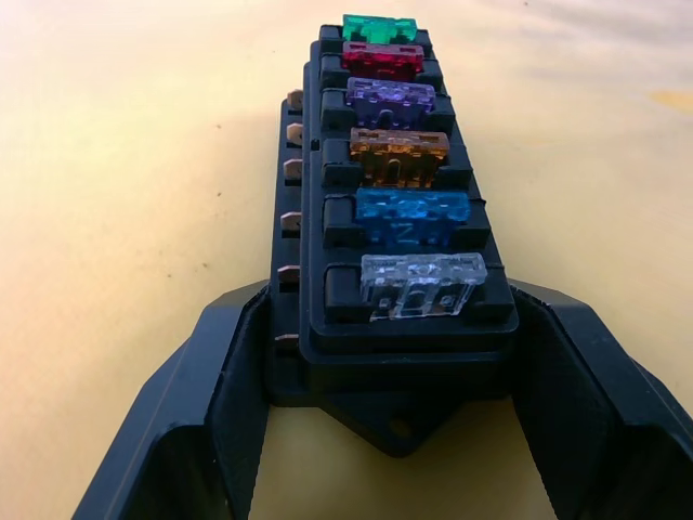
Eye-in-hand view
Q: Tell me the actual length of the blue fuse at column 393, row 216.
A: 2.2 centimetres
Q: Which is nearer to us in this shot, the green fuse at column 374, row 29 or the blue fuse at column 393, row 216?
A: The blue fuse
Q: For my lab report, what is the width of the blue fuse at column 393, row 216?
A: 1.0 centimetres
